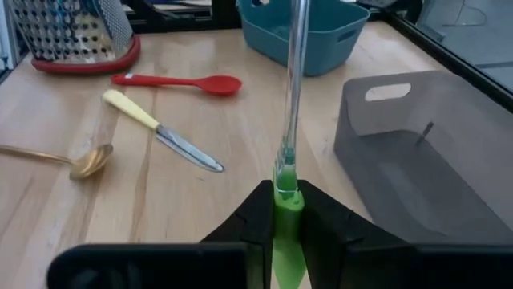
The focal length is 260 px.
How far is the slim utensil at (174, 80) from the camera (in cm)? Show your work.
Actual size ~ 19.8 cm
Endpoints: (113, 75), (240, 87)
Size in pixels = sqrt((240 - 113)**2 + (87 - 75)**2) = 128 px
Depth = focal length * actual size / size in pixels = 260 * 19.8 / 128 = 40.2 cm
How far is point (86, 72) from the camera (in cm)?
39.8
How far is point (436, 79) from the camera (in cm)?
28.8
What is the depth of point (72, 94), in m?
0.37
